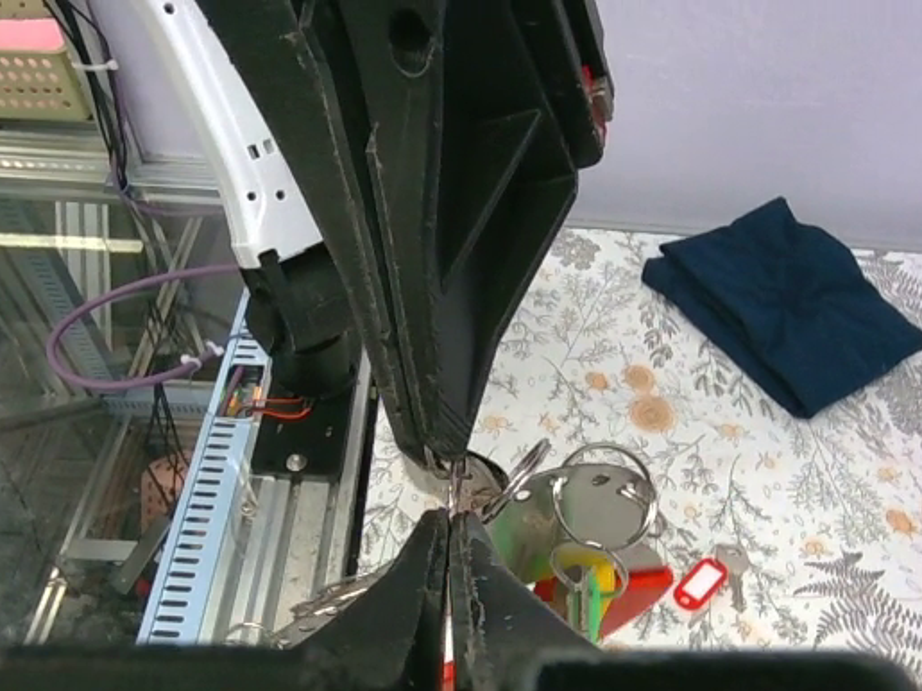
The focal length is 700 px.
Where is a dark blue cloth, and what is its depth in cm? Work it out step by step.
Position in the image: (768, 285)
Opposite edges: (711, 233), (872, 381)
Size in the image = √((872 - 711)² + (381 - 233)²) = 219 px
Actual size ≈ 20.6 cm
Distance = focal length · actual size / size in the image = 700 · 20.6 / 219 = 65.8 cm
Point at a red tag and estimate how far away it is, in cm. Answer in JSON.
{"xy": [706, 580], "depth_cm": 50.6}
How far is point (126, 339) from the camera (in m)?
0.624
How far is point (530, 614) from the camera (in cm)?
9.0
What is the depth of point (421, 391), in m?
0.145
